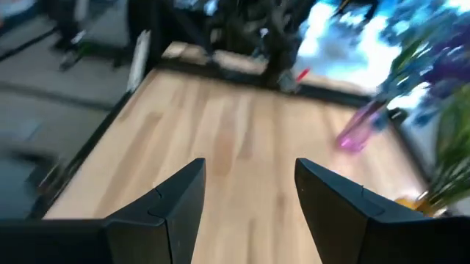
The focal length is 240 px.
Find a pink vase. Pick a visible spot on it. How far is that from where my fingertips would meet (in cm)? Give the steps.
Where the fingertips would meet: pixel (256, 170), depth ≈ 10.9 cm
Pink vase: pixel (353, 138), depth ≈ 57.3 cm
Forward = object depth - fingertip depth = 57.3 - 10.9 = 46.4 cm
Right of the fingertips ≈ 27.9 cm
Down from the fingertips ≈ 0.3 cm
Total distance = √(forward² + right² + down²) = √(46.4² + 27.9² + 0.3²) = 54.1 cm
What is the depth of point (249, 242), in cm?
38.7
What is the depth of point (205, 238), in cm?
38.0
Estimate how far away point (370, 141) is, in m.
0.626
